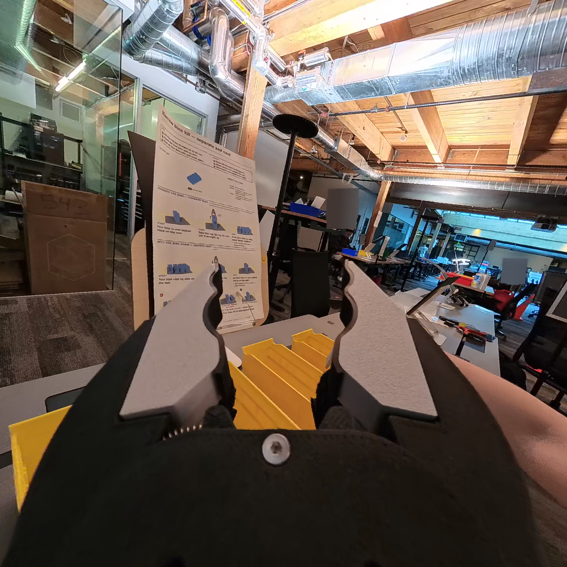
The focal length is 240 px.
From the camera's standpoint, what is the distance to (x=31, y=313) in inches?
72.73

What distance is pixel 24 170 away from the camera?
10.309ft

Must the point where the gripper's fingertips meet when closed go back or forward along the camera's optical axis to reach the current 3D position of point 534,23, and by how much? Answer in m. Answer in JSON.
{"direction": "forward", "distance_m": 1.449}

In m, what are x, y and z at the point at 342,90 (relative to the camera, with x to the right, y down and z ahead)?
(0.652, -2.137, 2.634)

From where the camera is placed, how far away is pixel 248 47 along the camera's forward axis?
2.76 meters

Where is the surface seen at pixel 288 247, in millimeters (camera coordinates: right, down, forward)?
(77, -547, 3567)

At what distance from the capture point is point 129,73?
294.4cm

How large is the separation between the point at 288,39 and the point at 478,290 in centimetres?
393.9

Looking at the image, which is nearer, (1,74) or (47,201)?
(47,201)

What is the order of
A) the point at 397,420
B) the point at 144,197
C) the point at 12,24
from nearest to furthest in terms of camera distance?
the point at 397,420, the point at 144,197, the point at 12,24

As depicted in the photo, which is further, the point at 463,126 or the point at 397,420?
the point at 463,126

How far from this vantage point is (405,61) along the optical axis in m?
2.13

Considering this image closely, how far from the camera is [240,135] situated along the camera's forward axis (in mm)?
2988

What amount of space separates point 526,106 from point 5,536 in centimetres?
489.9

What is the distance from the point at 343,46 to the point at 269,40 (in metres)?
0.96

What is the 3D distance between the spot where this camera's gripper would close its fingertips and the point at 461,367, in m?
0.41

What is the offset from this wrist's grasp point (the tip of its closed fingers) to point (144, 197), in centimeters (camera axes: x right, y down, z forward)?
(-26.2, -14.8, 29.7)

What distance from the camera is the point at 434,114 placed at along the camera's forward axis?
4061 millimetres

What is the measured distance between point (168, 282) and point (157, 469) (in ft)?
1.53

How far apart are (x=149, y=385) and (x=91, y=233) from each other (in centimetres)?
283.2

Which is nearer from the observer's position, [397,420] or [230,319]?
[397,420]

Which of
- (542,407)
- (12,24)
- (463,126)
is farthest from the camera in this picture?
(463,126)

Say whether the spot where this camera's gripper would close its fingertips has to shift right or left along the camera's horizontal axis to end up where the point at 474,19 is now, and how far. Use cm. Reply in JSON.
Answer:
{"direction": "right", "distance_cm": 188.4}

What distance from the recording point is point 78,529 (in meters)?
0.04

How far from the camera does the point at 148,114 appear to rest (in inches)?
135.92

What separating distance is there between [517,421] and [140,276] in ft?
2.05

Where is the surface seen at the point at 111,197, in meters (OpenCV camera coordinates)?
(-1.615, -0.810, 2.230)
